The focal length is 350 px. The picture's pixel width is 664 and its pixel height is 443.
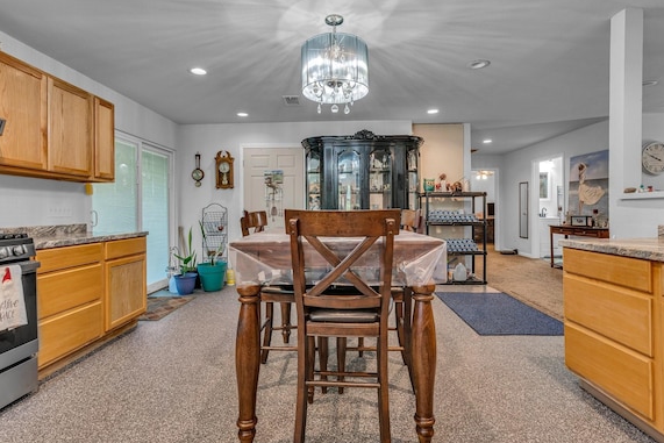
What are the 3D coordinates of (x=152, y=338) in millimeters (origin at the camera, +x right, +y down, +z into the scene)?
(-1491, 979, 2922)

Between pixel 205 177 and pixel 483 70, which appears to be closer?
pixel 483 70

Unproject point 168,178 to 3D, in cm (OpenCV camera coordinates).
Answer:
(-241, -63, 517)

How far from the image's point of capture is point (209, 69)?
3294 mm

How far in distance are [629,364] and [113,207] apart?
4.60 metres

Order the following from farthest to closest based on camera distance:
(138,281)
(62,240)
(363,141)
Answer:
(363,141) > (138,281) > (62,240)

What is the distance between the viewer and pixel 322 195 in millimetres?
4776

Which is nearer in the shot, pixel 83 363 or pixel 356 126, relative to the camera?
pixel 83 363

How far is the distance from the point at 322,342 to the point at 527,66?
3.15 m

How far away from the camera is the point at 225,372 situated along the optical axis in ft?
7.47

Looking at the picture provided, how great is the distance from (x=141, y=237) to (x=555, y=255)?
23.5 feet

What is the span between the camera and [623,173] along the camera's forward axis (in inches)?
94.8

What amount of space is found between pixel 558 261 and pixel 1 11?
799 cm

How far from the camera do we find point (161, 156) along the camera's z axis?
5.03 meters

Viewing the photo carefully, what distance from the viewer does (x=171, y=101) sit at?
4.24 m

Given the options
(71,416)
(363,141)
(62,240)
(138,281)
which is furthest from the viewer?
(363,141)

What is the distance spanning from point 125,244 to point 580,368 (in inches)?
134

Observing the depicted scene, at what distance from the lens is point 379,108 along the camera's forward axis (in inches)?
178

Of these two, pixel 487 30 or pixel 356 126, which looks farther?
pixel 356 126

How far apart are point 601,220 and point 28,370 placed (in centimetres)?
688

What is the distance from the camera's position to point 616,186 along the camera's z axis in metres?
2.45

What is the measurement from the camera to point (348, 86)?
2543 mm

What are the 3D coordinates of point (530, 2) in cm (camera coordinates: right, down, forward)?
(130, -142, 227)
